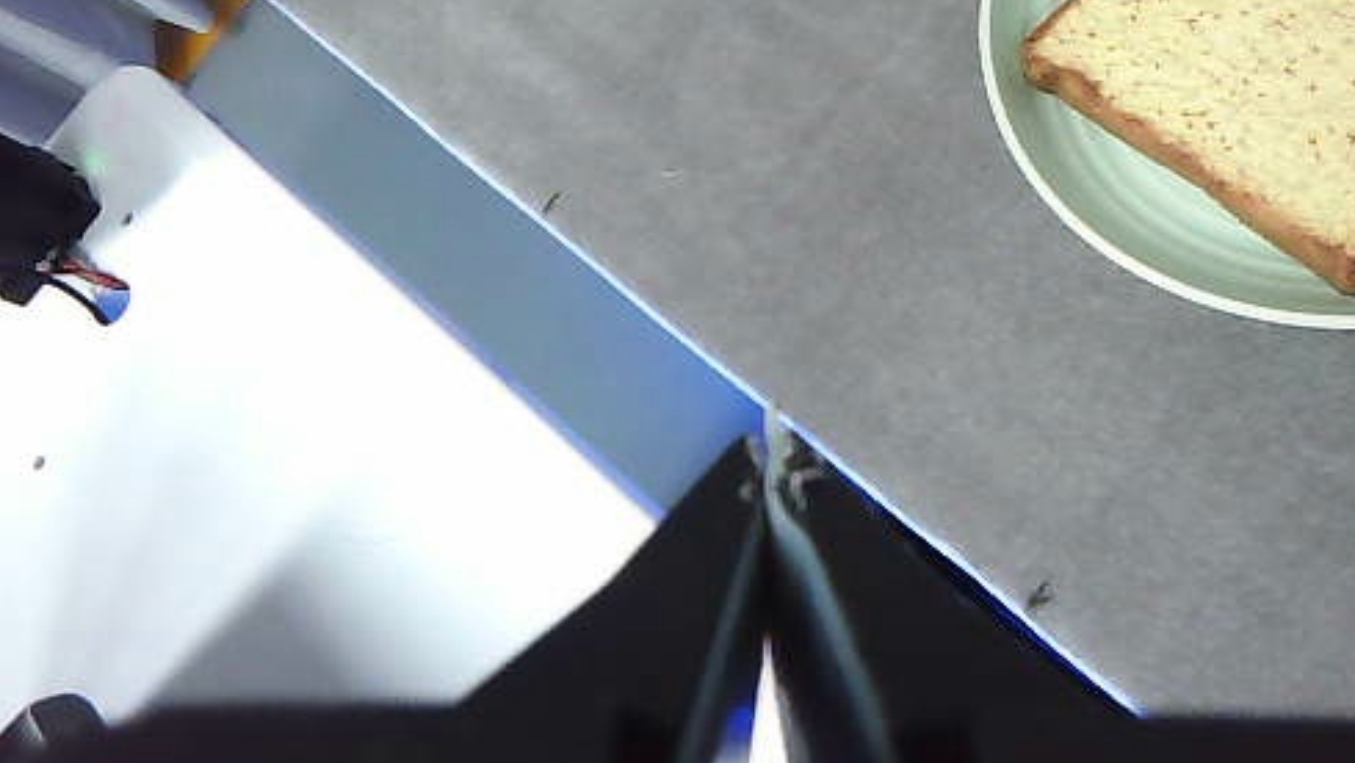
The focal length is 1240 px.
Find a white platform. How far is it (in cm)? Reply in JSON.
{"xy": [261, 487], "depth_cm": 46.2}
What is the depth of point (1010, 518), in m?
0.352
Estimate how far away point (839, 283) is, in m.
0.395
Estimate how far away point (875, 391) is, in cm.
37.9
